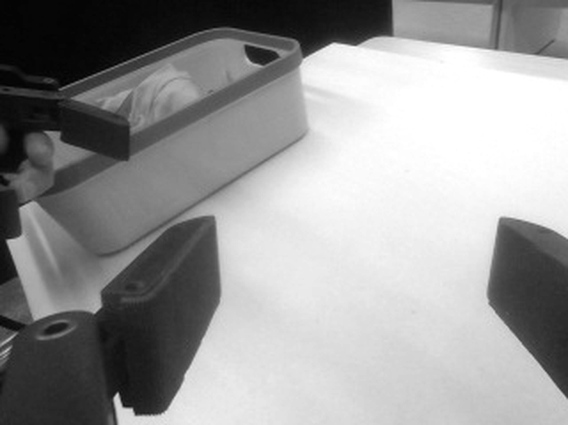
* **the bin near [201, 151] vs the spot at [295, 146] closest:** The bin near [201, 151].
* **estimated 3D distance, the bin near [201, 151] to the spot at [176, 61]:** 7.7 inches.
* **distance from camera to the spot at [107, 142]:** 8.8 inches.
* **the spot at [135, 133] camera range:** 11.6 inches.
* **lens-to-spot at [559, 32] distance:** 74.4 inches.
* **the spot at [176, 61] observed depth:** 18.7 inches.
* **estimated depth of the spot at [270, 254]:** 11.6 inches.
